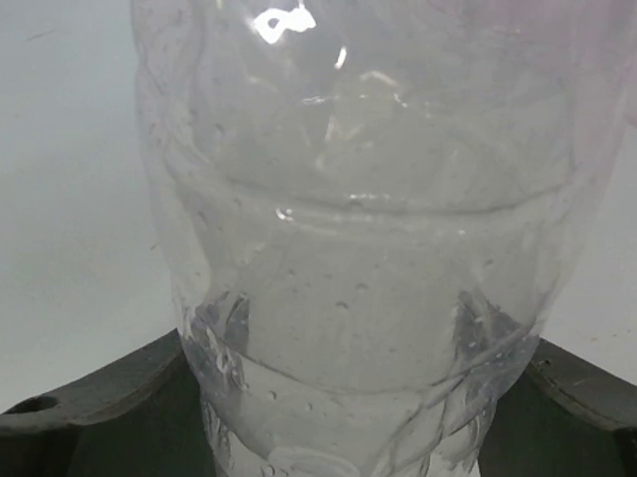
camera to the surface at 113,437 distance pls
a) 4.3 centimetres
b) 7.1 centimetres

b

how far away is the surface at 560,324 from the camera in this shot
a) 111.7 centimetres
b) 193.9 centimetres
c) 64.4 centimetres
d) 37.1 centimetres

d

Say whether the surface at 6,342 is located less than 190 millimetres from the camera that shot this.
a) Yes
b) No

b

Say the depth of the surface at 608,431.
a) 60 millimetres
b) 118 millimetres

a

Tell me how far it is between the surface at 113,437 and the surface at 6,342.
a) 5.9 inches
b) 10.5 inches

b

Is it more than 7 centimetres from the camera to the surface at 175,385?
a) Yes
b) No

a

